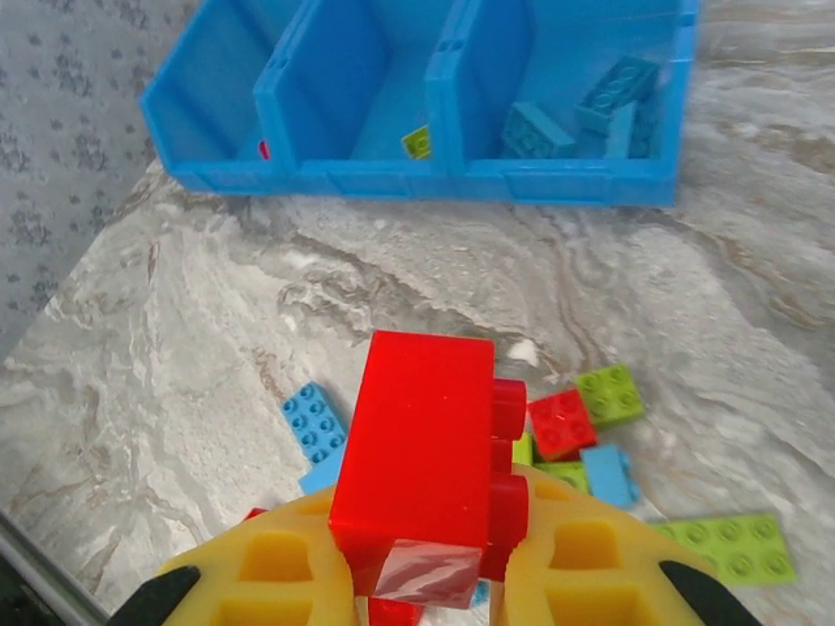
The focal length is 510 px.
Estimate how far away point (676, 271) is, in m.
0.343
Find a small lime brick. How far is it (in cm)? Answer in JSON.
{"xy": [609, 397], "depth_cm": 30.3}
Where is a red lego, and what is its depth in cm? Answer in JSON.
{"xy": [564, 431], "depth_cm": 28.6}
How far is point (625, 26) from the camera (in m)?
0.451
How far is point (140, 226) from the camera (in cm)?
57.2
